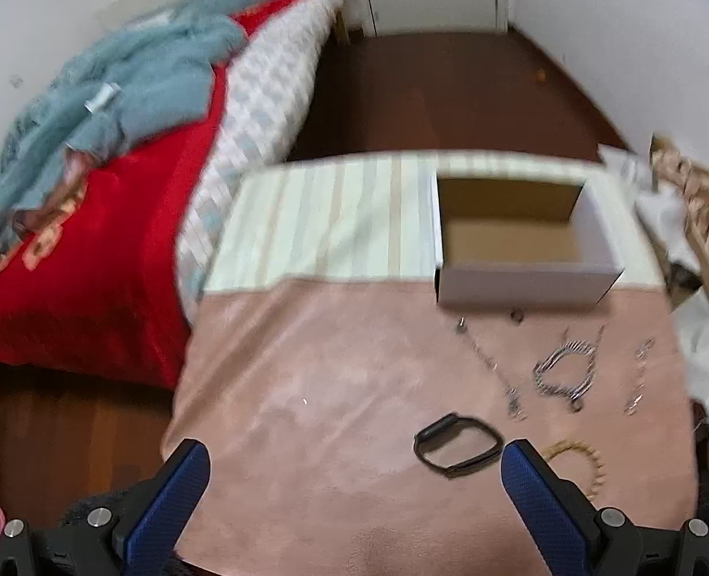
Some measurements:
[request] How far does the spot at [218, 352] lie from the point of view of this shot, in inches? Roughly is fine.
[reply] ~14 inches
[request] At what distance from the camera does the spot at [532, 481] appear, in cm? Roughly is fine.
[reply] ~8 centimeters
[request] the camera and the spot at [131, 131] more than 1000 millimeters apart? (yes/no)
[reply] no
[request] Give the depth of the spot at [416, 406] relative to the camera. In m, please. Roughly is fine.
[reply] ~0.31 meters
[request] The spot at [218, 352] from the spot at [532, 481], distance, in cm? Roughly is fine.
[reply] ~35 centimeters
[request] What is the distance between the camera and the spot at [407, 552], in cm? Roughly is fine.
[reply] ~24 centimeters
